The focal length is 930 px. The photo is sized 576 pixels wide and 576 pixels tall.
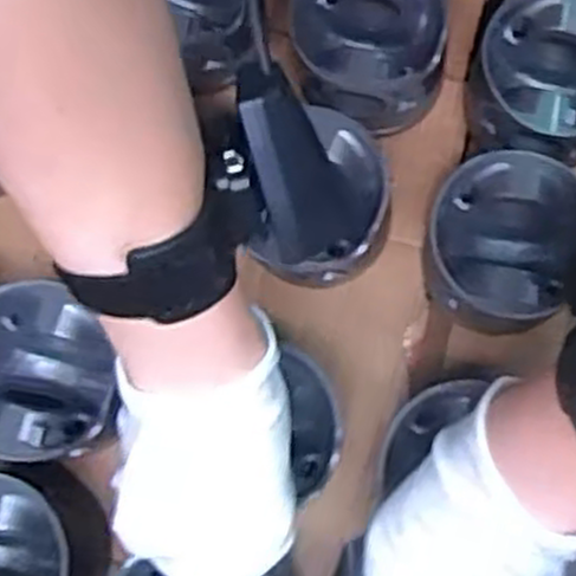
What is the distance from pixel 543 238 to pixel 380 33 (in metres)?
0.151

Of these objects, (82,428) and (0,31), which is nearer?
(0,31)

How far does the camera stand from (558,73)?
20.58 inches

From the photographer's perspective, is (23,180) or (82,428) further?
(82,428)

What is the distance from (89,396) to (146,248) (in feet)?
0.769

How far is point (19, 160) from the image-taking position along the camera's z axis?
27.4cm

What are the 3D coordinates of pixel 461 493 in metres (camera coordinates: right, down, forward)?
(0.067, 0.078, 0.364)

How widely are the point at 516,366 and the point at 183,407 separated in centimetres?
22.3

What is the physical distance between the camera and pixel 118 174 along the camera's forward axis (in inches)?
10.88

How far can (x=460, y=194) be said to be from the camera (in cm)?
49.6

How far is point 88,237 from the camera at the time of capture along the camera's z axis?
0.297 metres

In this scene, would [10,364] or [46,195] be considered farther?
[10,364]

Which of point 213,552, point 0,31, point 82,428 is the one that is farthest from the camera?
point 82,428

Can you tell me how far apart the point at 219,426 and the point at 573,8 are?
1.000 ft

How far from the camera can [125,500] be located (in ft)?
1.316

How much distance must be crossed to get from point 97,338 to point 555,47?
0.297 m

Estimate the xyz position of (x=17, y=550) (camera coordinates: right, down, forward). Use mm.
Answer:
(-138, 133, 515)

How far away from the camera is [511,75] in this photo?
0.533 metres

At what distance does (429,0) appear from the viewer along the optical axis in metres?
0.513

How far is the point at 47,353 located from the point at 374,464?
18.9 cm

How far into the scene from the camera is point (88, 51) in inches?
9.84

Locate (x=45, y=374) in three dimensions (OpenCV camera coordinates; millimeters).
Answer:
(-132, 45, 535)

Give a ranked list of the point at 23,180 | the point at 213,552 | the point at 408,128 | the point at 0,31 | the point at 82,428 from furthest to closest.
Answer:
the point at 408,128, the point at 82,428, the point at 213,552, the point at 23,180, the point at 0,31
